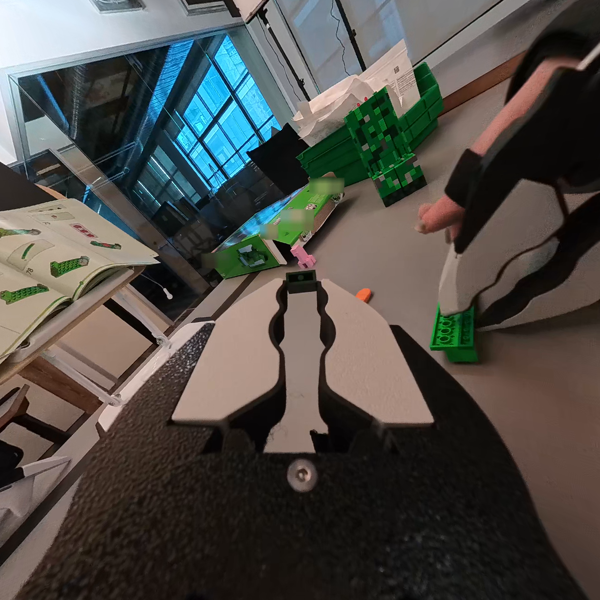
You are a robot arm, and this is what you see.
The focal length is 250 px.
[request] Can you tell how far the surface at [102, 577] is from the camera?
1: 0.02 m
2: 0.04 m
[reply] 2
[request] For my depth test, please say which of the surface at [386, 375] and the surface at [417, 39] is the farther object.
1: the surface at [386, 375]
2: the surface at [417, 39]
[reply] 2
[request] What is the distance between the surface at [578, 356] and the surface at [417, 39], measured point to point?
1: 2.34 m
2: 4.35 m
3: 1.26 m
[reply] 2
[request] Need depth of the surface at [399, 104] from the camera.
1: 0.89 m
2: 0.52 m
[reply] 2
